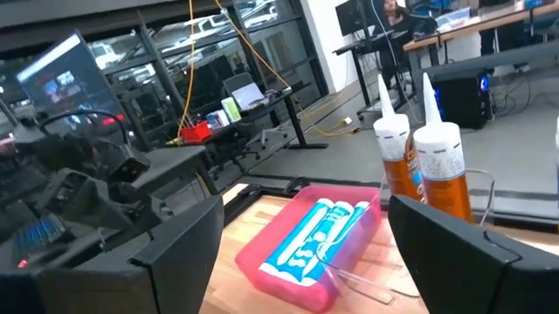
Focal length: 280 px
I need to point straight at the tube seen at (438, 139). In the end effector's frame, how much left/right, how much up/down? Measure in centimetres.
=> 16.6 centimetres to the right, 3.9 centimetres down.
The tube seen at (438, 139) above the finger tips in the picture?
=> Yes.
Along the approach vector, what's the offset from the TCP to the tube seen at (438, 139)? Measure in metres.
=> 0.216 metres.
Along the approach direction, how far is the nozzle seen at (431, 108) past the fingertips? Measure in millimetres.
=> 233 millimetres.
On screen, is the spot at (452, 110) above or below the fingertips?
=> Above.
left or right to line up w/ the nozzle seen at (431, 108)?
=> Right.
